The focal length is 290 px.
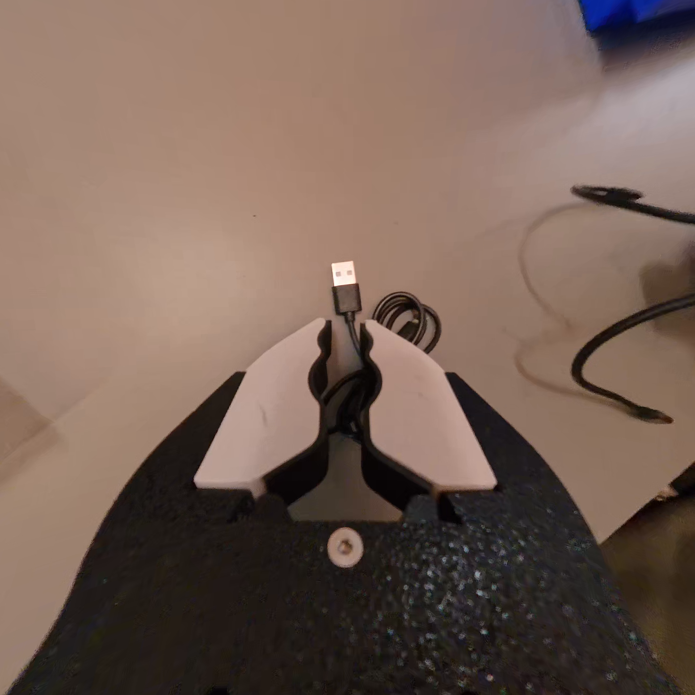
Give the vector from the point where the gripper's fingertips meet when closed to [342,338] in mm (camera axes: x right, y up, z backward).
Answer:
(-2, -6, -23)

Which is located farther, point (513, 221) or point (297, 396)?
point (513, 221)

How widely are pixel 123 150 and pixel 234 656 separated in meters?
0.191

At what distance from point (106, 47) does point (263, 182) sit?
0.288 feet

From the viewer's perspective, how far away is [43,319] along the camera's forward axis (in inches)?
5.27

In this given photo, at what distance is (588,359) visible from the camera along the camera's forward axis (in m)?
0.205

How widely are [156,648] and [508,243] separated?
22.5 centimetres

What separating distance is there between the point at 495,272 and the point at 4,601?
0.306 metres

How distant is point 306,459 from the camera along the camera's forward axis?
6.8 centimetres

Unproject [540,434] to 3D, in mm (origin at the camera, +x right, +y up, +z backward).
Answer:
(132, -60, -199)

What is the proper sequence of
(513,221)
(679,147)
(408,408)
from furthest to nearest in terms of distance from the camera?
(679,147), (513,221), (408,408)

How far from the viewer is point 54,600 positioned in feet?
0.455

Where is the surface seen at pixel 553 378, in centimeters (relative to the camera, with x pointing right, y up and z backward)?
(14.1, -2.1, -19.9)

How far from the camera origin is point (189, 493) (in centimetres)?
6.1

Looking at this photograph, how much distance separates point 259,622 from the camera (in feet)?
0.135

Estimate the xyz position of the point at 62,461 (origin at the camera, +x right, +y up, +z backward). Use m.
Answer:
(-0.134, -0.054, -0.138)

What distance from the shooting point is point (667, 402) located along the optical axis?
0.223 metres

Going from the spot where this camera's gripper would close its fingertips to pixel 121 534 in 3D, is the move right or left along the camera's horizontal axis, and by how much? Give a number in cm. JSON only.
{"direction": "left", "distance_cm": 4.2}

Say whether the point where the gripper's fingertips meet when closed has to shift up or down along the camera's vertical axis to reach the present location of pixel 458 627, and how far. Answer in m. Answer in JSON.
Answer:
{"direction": "down", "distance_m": 0.050}

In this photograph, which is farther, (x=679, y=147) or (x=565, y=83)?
(x=679, y=147)

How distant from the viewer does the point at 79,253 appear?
13.6 centimetres

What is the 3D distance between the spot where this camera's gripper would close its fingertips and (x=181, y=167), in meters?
0.114

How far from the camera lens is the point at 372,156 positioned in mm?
167

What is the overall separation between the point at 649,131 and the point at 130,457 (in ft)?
1.294

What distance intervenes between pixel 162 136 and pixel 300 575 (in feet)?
0.618

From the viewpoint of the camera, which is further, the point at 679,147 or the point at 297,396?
the point at 679,147

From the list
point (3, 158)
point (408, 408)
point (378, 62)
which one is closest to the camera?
point (408, 408)
